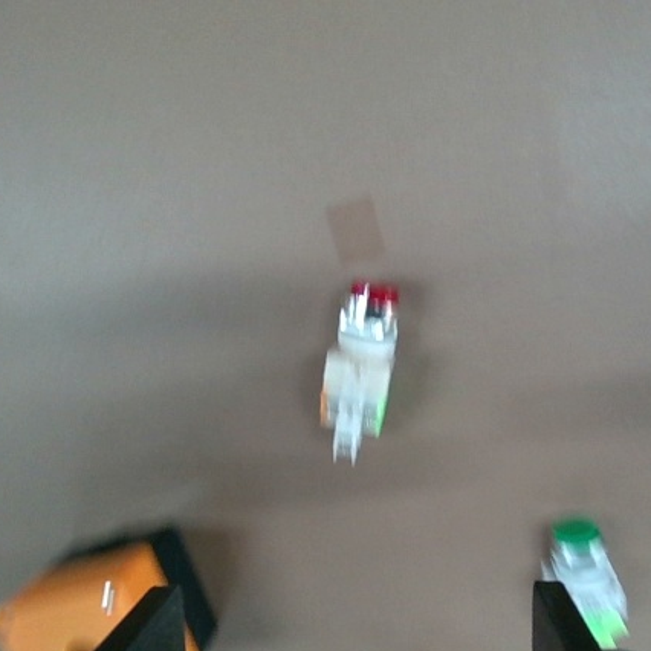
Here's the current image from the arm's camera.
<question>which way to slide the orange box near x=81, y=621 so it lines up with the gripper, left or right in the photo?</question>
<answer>Right.</answer>
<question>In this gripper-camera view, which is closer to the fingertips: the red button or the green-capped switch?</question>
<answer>The red button.</answer>
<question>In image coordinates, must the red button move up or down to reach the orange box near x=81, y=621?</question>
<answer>Down.</answer>
